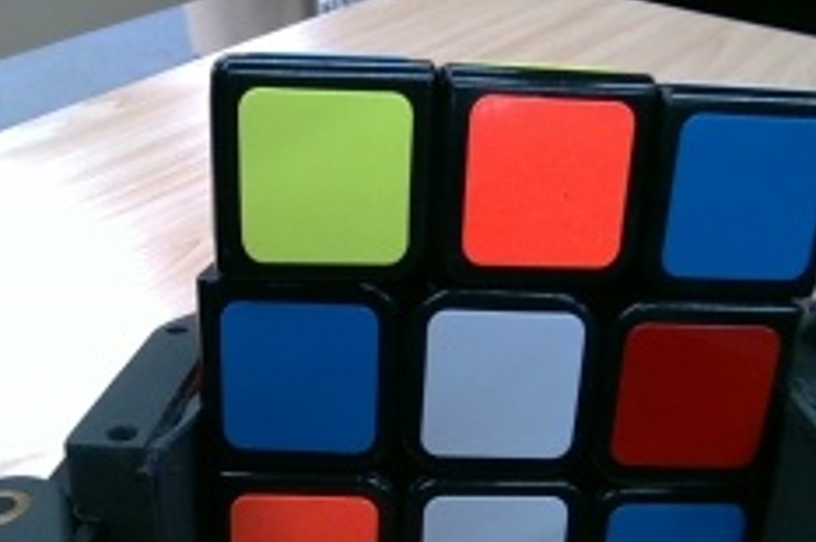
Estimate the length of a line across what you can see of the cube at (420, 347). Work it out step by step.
Real span ~ 6.2 cm
Endpoints: (205, 336), (785, 367)
Apparent span = sqrt((785 - 205)**2 + (367 - 336)**2) = 581 px
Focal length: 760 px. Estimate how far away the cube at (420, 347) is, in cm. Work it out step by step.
Depth = focal length * real span / apparent span = 760 * 6.2 / 581 = 8.1 cm
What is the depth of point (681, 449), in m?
0.083
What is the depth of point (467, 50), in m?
0.485
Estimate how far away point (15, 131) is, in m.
0.429
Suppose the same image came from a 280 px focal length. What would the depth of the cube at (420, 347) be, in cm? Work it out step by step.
Depth = focal length * real span / apparent span = 280 * 6.2 / 581 = 3.0 cm
